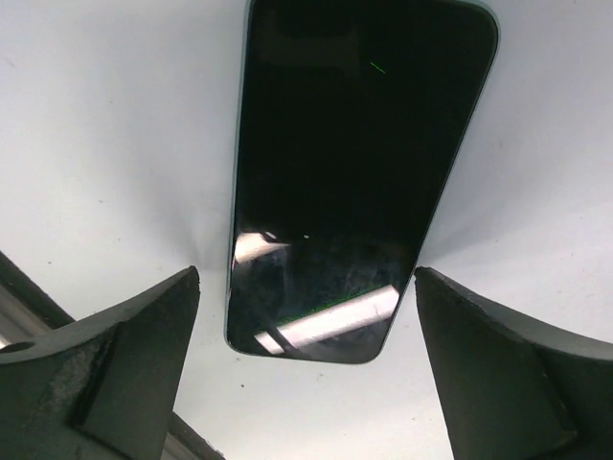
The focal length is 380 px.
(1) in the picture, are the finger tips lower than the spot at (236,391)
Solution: No.
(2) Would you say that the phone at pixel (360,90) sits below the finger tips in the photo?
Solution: No.
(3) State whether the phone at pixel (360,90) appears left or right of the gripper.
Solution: Pretty sure it's right.
